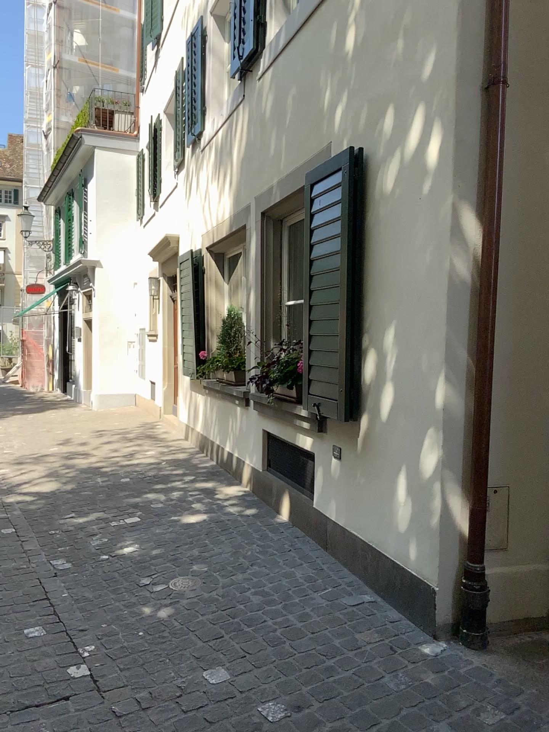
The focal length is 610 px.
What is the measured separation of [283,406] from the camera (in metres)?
4.54

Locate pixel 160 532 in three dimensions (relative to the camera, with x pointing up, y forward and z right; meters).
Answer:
(-1.18, 4.31, -0.81)

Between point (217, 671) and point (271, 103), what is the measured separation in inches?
160

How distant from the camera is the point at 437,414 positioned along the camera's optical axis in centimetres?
282

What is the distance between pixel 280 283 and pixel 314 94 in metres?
1.39

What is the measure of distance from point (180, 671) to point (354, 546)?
4.18ft

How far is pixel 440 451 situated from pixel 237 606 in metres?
1.32

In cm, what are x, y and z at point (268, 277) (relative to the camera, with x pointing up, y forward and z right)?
(70, 498, -6)

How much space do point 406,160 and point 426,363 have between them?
1.01 meters

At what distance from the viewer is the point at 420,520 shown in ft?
9.63

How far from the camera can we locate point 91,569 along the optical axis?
12.1ft

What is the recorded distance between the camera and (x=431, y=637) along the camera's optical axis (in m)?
2.79

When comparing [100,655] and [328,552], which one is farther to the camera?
[328,552]

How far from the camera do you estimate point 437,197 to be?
2.78 meters

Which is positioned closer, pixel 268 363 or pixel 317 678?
pixel 317 678

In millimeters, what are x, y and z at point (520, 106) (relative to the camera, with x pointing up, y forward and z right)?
(1153, 2732, 1093)

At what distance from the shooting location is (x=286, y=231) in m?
4.70

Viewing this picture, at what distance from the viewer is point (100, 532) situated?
4.35m

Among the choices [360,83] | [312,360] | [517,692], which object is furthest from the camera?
[312,360]

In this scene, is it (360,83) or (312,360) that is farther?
(312,360)

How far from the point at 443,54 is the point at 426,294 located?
1074mm

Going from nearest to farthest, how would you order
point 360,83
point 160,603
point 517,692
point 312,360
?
point 517,692
point 160,603
point 360,83
point 312,360

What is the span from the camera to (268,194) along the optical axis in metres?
4.84
